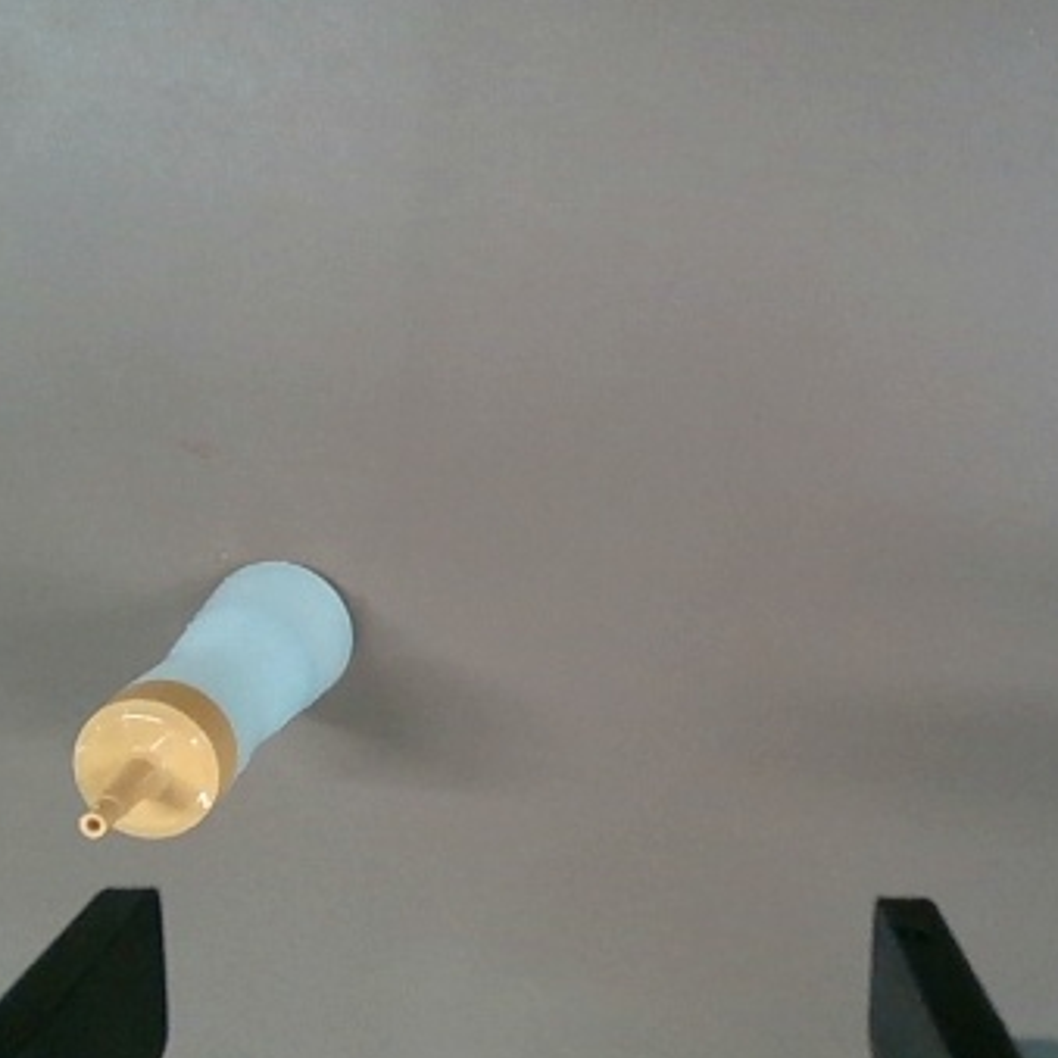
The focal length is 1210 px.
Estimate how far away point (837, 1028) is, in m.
0.603
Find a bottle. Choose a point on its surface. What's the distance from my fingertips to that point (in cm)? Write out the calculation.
Where the fingertips would meet: pixel (527, 922), depth ≈ 16.4 cm
Bottle: pixel (157, 756), depth ≈ 41.5 cm
Forward = object depth - fingertip depth = 41.5 - 16.4 = 25.1 cm
Right of the fingertips ≈ -14.4 cm
Down from the fingertips ≈ 3.5 cm
Total distance = √(forward² + right² + down²) = √(25.1² + (-14.4)² + 3.5²) = 29.1 cm
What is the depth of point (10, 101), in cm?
53.4
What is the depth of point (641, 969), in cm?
60.1
